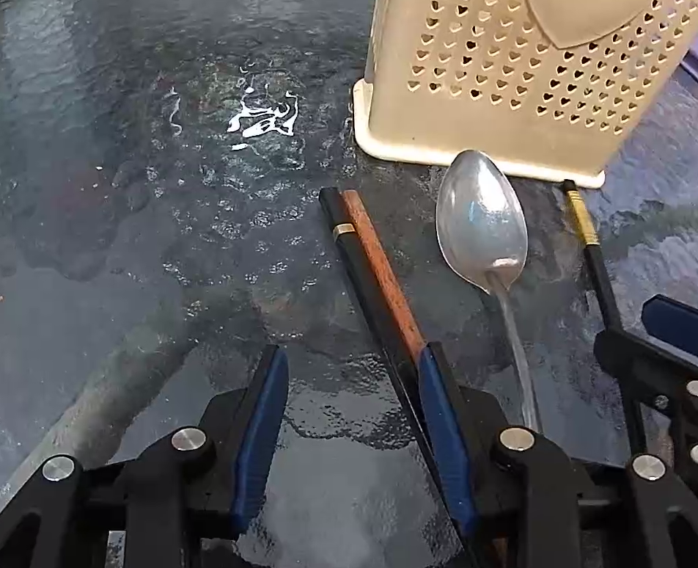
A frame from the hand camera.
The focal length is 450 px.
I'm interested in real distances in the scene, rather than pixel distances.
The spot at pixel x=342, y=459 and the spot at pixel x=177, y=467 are 0.061 m apart.
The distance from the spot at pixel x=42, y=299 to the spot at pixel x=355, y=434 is 0.115 m.
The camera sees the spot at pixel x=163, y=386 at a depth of 0.125 m.
